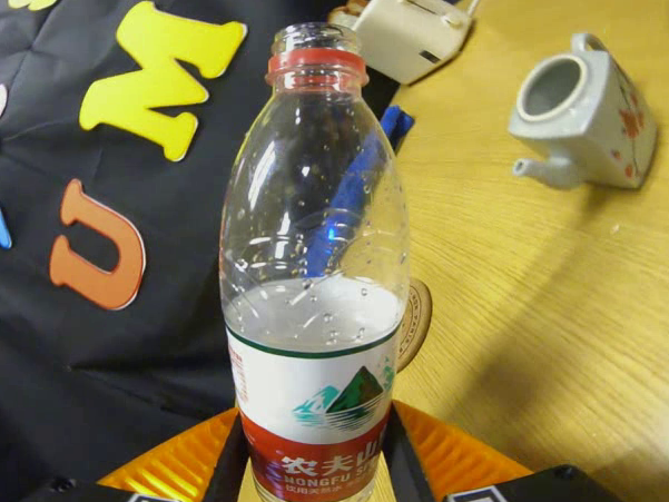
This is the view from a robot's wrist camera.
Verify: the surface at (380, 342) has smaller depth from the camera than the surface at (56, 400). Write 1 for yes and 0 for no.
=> 1
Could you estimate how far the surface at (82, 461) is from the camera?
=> 21.6 inches
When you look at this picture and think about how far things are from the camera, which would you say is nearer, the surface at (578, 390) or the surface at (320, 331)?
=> The surface at (320, 331)
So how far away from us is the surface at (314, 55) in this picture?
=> 3.7 inches
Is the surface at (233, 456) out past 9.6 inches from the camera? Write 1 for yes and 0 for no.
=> 0
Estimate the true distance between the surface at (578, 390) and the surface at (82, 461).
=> 38.1 inches
